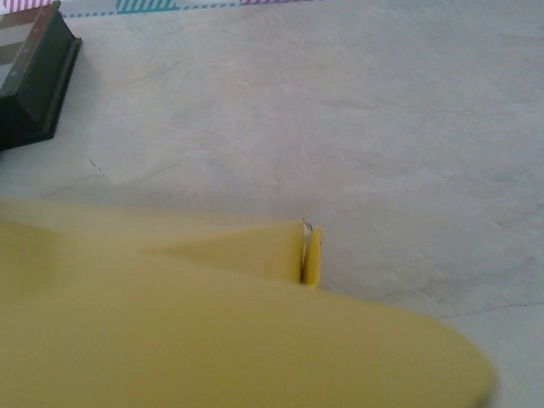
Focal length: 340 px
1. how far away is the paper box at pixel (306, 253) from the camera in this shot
Seen from the camera, the paper box at pixel (306, 253) lies at a depth of 18.0 centimeters.
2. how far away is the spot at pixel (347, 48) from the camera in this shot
Seen from the camera, the spot at pixel (347, 48) lies at a depth of 30.1 centimeters.
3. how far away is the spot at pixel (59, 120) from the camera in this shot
Seen from the camera, the spot at pixel (59, 120) lies at a depth of 29.2 centimeters.
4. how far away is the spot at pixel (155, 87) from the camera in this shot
Seen from the camera, the spot at pixel (155, 87) lies at a depth of 30.4 centimeters.
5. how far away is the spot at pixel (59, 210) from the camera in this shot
Seen from the camera, the spot at pixel (59, 210) lies at a depth of 22.3 centimeters.
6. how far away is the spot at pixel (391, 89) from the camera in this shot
Seen from the camera, the spot at pixel (391, 89) lies at a depth of 25.7 centimeters.
